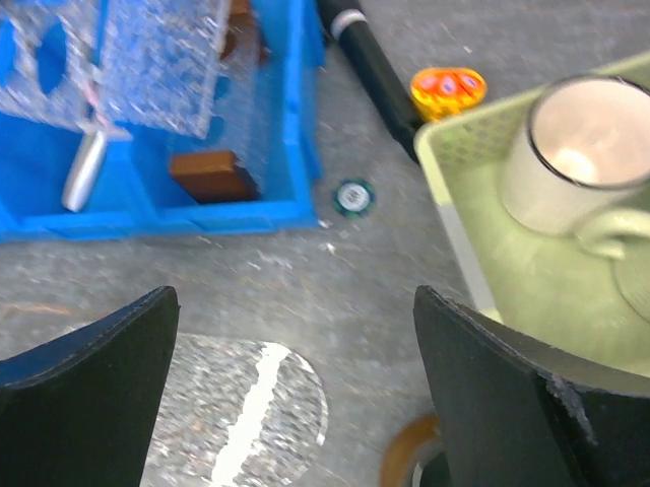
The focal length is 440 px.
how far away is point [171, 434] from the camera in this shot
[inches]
14.8in.

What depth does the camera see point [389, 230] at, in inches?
16.0in.

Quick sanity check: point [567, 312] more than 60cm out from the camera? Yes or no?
No.

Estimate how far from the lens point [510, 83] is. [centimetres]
43.2cm.

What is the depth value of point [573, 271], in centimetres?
36.5cm.

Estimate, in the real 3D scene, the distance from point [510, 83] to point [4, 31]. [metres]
0.409m.

